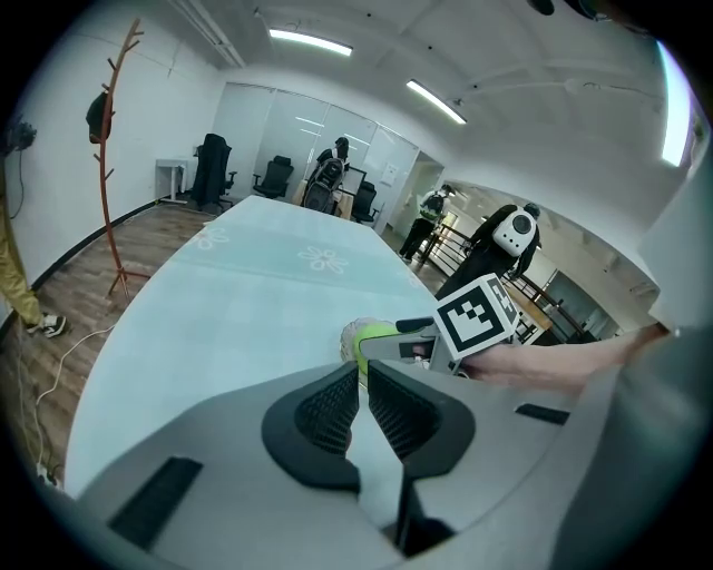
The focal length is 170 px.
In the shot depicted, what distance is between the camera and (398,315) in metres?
0.427

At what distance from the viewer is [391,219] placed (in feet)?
14.313

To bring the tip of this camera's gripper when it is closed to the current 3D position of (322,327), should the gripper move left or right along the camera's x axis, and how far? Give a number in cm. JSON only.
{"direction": "left", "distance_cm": 7.4}

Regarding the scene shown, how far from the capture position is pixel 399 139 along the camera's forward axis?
9.652 ft

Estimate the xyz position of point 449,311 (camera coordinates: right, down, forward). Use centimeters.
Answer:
(9.7, 3.1, 16.5)

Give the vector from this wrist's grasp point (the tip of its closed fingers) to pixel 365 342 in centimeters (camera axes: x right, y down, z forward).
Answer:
(0.3, 2.9, 11.1)

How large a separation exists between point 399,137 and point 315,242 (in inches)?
153.67

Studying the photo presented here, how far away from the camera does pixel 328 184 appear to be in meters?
2.121

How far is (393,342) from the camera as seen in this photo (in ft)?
0.659

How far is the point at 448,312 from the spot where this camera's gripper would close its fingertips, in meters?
0.106

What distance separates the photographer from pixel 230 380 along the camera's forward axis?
0.171m

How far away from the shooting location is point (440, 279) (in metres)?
3.164

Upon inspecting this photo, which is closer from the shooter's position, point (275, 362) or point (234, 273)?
point (275, 362)

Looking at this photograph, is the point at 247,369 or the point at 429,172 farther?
the point at 429,172

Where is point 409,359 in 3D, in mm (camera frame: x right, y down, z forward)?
(64, 95, 192)

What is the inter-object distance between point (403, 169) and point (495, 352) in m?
4.250

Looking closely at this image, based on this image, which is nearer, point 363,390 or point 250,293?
point 363,390

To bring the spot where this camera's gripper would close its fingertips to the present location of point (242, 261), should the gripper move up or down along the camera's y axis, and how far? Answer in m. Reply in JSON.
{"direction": "up", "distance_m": 0.105}

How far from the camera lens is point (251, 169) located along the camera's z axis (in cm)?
244.5

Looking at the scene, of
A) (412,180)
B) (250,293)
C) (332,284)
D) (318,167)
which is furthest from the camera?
(412,180)

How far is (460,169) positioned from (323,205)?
3.512m

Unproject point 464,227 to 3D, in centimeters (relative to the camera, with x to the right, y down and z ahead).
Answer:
(263.9, -134.9, 368.0)

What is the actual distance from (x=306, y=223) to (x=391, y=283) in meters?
0.484

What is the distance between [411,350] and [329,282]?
292mm

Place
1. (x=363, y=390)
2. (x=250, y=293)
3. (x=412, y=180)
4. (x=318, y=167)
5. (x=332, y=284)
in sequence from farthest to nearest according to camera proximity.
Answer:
(x=412, y=180) → (x=318, y=167) → (x=332, y=284) → (x=250, y=293) → (x=363, y=390)

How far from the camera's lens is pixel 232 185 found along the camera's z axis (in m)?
2.045

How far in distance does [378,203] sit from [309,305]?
151.31 inches
